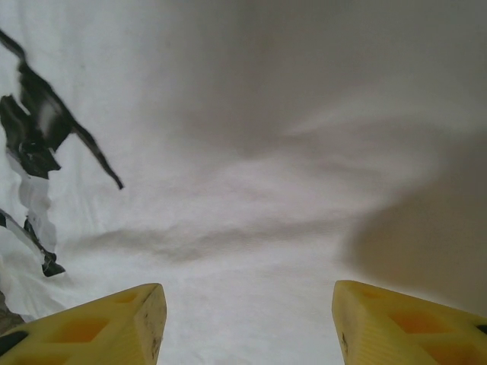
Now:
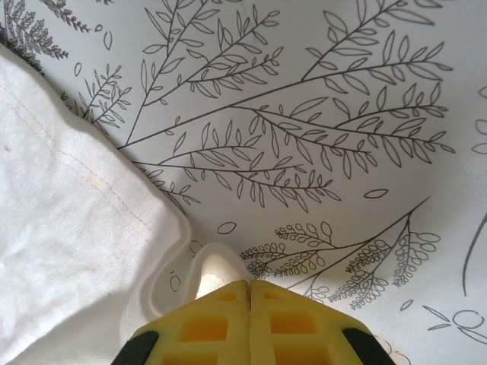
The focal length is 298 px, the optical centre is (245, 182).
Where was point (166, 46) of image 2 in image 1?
out of view
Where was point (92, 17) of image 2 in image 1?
out of view
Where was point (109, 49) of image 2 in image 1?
out of view
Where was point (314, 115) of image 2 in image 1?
out of view
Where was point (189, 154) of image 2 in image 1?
out of view
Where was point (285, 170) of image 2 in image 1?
out of view
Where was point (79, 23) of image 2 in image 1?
out of view
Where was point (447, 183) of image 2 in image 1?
out of view
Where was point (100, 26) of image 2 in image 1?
out of view
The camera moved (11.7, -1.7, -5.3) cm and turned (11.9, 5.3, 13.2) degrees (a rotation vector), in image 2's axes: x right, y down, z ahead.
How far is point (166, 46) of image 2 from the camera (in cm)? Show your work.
Match in image 1: out of view, so can't triangulate
Depth by eye ≈ 8.2 cm
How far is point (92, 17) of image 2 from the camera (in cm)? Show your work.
Match in image 1: out of view, so can't triangulate
Depth by eye ≈ 8.7 cm
